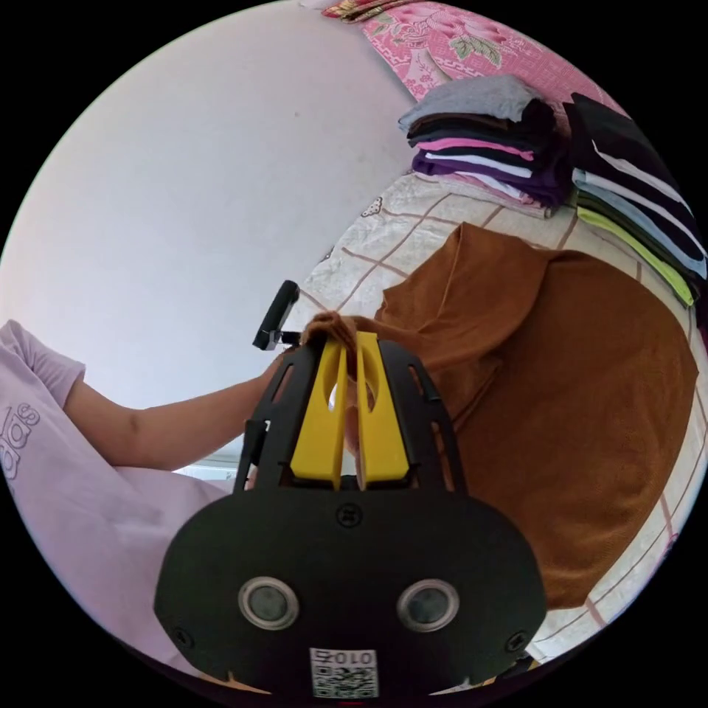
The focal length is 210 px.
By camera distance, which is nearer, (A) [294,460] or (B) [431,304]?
(A) [294,460]

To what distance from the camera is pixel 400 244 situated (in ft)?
1.865

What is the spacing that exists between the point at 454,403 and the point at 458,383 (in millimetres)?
35

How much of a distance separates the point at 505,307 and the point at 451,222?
329 mm

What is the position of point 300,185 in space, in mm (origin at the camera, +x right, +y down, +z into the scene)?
(-178, -569, 517)

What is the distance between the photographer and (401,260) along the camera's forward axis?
54.2cm

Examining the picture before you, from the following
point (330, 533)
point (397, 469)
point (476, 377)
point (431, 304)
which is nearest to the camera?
point (330, 533)

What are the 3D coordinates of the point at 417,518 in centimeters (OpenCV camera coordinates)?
(1.6, 4.1, 4.3)

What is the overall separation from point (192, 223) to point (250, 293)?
31.9 centimetres

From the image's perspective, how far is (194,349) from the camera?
0.672 m

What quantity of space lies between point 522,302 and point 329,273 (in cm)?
61.4

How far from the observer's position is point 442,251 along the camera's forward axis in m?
0.452

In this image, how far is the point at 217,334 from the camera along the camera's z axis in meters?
0.691

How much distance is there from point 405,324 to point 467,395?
214mm

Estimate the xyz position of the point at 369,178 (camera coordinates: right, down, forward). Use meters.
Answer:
(0.054, -0.663, 0.583)

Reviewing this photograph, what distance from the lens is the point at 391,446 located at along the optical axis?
6.7 centimetres

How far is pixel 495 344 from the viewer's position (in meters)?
0.300

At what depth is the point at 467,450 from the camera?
28.4cm

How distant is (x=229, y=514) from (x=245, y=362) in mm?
900

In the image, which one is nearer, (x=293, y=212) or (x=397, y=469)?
(x=397, y=469)

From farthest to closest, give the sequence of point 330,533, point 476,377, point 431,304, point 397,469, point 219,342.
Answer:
point 219,342
point 431,304
point 476,377
point 397,469
point 330,533

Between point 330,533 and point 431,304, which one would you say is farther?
point 431,304

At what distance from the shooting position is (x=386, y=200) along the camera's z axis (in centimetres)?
63.2
